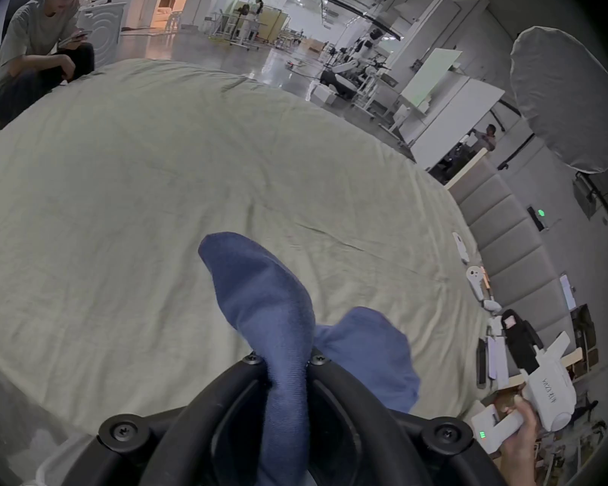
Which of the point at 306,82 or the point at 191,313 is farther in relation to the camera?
the point at 306,82

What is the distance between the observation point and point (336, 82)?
3103 mm

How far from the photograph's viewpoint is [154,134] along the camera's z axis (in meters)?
0.336

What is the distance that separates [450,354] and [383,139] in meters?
3.306

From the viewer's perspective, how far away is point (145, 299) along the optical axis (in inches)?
7.73

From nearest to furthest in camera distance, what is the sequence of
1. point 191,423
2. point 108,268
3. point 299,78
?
point 191,423 < point 108,268 < point 299,78

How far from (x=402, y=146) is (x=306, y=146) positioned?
3517mm

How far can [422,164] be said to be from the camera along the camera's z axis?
2.700 metres

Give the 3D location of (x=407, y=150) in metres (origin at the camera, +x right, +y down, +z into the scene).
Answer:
(1.792, -1.591, 3.248)

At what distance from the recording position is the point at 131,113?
0.340 m

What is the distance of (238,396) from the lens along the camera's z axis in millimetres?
64

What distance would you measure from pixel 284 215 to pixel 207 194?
13.6cm

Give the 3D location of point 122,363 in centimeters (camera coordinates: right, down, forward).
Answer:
(-18.9, 12.6, 14.6)

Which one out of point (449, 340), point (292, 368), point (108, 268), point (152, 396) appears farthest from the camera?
point (449, 340)

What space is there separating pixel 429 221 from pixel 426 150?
9.003 feet

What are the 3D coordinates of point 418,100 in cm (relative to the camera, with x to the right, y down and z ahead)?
(199.8, -243.4, 285.2)

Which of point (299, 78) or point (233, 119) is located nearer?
point (233, 119)

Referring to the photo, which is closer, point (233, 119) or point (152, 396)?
point (152, 396)

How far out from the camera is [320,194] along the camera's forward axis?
45.7cm

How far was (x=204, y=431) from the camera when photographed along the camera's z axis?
42 millimetres

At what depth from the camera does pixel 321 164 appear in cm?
53.5

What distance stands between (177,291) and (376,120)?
14.303 feet

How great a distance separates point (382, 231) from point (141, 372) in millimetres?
527
